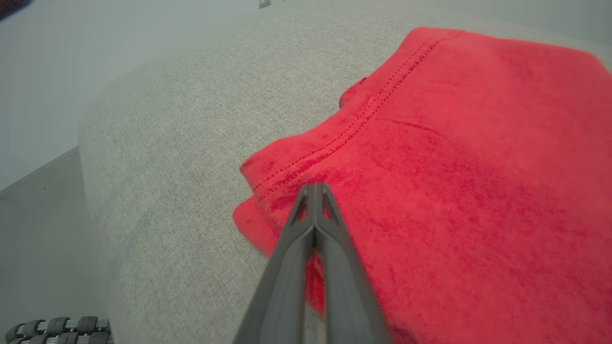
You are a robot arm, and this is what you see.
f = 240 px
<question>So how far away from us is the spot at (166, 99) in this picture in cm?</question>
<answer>25.8</answer>
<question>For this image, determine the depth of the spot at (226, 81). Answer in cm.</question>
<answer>25.8</answer>
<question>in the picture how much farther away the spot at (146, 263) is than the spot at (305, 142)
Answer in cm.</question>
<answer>3.0</answer>
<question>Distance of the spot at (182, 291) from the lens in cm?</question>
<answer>13.2</answer>
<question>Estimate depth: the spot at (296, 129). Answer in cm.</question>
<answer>18.7</answer>
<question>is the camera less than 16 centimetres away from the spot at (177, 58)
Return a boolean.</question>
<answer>False</answer>
